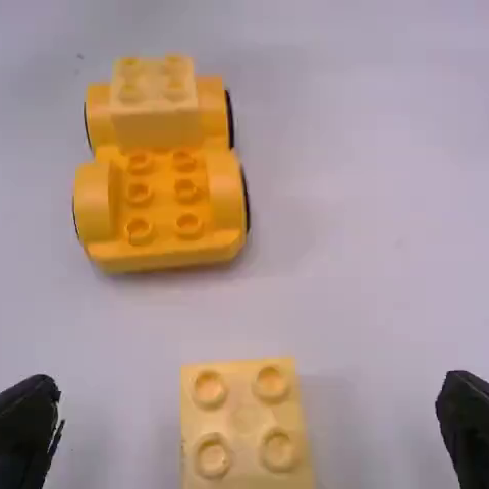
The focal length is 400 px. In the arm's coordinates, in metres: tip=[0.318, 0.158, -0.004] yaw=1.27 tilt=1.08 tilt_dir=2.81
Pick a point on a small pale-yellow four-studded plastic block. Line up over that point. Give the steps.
Small pale-yellow four-studded plastic block: at (245, 417)
Where the gripper would land: (247, 411)
Gap right in the picture ≈ -0.001 m
Gap up in the picture ≈ -0.001 m
Picture right, in the arm's axes = (cos(yaw), sin(yaw)) = (cos(1.27), sin(1.27)) = (0.296, 0.955)
Picture up, in the arm's axes = (-sin(yaw), cos(yaw)) = (-0.955, 0.296)
Move = gap right * picture right + gap up * picture up = -0.001 * (0.296, 0.955) + (-0.001) * (-0.955, 0.296) = (0.001, -0.001) m
New position = tip + move = (0.318, 0.158) + (0.001, -0.001) = (0.319, 0.157) m
Length of the move = sqrt(0.001^2 + (-0.001)^2) = 0.001 m
Already lined up (within 0.02 m)? 0.001 < 0.02, so yes
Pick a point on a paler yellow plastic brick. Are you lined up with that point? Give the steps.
Paler yellow plastic brick: at (155, 122)
Where the gripper would land: (247, 411)
Gap right in the picture ≈ -0.036 m
Gap up in the picture ≈ 0.102 m
Picture right, in the arm's axes = (cos(yaw), sin(yaw)) = (cos(1.27), sin(1.27)) = (0.296, 0.955)
Picture up, in the arm's axes = (-sin(yaw), cos(yaw)) = (-0.955, 0.296)
Move = gap right * picture right + gap up * picture up = -0.036 * (0.296, 0.955) + 0.102 * (-0.955, 0.296) = (-0.108, -0.004) m
New position = tip + move = (0.318, 0.158) + (-0.108, -0.004) = (0.210, 0.154) m
Length of the move = sqrt((-0.108)^2 + (-0.004)^2) = 0.108 m
Lined up (within 0.02 m)? 0.108 >= 0.02, so no
